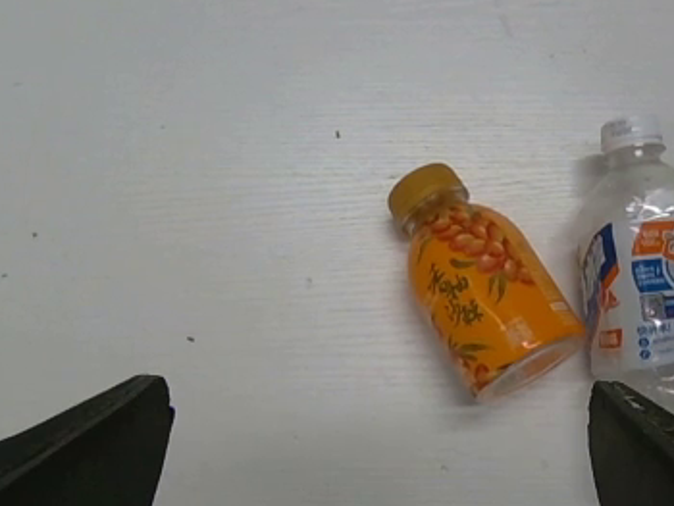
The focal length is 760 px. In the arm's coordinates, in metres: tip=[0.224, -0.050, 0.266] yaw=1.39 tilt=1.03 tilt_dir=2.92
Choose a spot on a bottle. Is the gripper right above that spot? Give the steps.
Bottle: pixel (499, 314)
Where the gripper would land: (366, 412)
Error right in the picture ~ 0.059 m
Error up in the picture ~ 0.042 m
Picture right, in the arm's axes = (cos(yaw), sin(yaw)) = (cos(1.39), sin(1.39)) = (0.180, 0.984)
Picture up, in the arm's axes = (-sin(yaw), cos(yaw)) = (-0.984, 0.180)
Move = error right * picture right + error up * picture up = 0.059 * (0.180, 0.984) + 0.042 * (-0.984, 0.180) = (-0.031, 0.066) m
New position = tip + move = (0.224, -0.050) + (-0.031, 0.066) = (0.193, 0.016) m
Distance to move = sqrt((-0.031)**2 + 0.066**2) = 0.073 m
Lined up (within 0.02 m)? 0.073 >= 0.02, so no
